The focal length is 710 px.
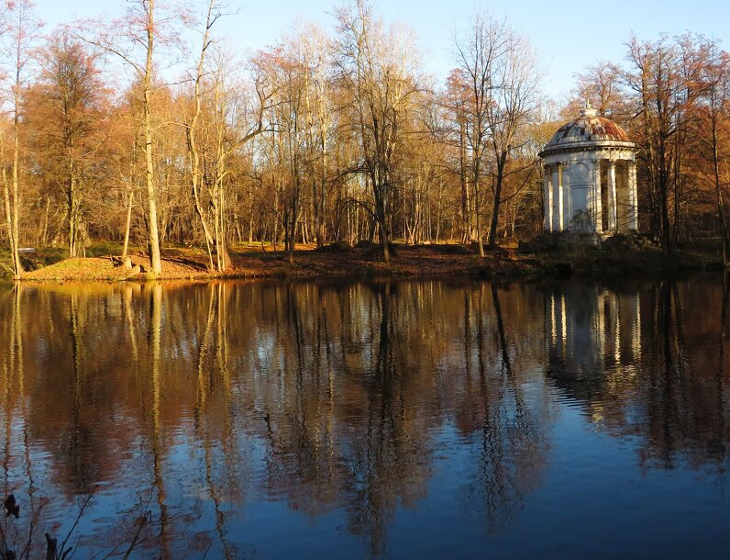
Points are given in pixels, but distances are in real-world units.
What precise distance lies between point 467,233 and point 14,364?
41.9m

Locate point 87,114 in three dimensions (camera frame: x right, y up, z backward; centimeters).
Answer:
(-1636, 979, -4205)

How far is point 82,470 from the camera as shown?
835 cm

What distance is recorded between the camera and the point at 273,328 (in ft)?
63.6

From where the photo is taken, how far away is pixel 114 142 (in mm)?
37795

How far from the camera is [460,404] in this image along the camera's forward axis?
10.8 m

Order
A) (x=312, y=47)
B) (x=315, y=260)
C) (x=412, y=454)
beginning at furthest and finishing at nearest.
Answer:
1. (x=312, y=47)
2. (x=315, y=260)
3. (x=412, y=454)

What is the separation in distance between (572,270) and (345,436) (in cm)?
2932

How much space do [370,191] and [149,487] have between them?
4749 cm

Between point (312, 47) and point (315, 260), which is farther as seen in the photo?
point (312, 47)

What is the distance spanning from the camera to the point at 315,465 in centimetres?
822

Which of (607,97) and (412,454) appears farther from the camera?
(607,97)

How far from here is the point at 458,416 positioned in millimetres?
10135

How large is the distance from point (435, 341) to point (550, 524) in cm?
1011

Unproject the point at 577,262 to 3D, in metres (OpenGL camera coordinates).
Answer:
(11.26, 0.95, -37.16)

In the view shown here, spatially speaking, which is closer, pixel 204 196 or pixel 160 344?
pixel 160 344

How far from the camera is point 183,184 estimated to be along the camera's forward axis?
4897 cm

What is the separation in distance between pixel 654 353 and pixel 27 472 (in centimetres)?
1145

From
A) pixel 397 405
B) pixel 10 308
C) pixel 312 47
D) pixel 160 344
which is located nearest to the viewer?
pixel 397 405

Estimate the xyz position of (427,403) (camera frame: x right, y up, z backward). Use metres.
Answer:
(0.96, -1.88, -10.87)

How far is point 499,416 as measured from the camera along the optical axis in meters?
10.0

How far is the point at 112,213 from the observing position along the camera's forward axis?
42363 mm

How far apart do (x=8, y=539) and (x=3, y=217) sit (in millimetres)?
43995
